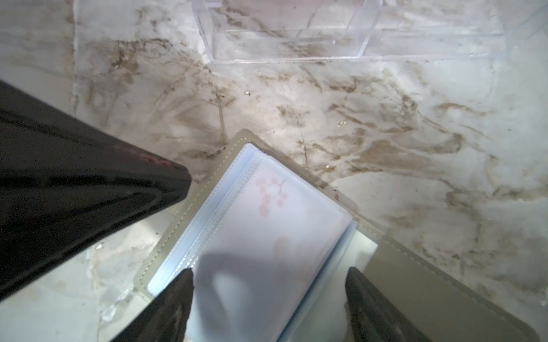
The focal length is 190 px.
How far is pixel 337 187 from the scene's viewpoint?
11.8 cm

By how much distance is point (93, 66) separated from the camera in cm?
13.2

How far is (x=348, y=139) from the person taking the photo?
0.122m

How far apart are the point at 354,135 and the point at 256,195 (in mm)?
71

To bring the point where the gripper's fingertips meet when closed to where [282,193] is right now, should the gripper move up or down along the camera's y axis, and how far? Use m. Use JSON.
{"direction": "up", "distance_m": 0.038}

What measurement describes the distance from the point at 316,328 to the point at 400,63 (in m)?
0.159

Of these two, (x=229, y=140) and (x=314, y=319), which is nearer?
(x=314, y=319)

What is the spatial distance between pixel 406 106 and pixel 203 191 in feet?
0.456

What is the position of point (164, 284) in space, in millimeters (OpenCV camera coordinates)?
(-57, 58, 104)

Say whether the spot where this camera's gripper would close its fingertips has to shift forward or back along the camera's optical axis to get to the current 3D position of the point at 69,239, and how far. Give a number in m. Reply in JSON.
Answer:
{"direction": "back", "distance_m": 0.028}

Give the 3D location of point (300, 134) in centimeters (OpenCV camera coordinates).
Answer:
(2.0, -2.1, 12.3)

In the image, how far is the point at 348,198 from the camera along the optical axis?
0.117 metres

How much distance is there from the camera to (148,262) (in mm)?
113

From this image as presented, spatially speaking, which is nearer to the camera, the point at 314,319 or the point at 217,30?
the point at 314,319

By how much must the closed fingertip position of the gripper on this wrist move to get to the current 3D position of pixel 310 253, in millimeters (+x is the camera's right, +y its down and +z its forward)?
(21, -9, 7)

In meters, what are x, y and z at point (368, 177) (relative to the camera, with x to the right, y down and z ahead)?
(0.061, 0.004, 0.118)

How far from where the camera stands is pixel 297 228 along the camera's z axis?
0.103m

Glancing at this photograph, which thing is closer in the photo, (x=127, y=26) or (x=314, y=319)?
(x=314, y=319)

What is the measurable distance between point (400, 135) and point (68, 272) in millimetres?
217

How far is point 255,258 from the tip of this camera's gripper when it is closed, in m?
0.013

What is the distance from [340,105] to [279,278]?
0.104 meters

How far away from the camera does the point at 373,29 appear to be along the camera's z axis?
0.131 metres

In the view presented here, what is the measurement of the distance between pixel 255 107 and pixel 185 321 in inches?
4.46

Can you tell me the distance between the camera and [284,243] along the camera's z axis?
0.103 m

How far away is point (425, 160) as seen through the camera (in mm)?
119
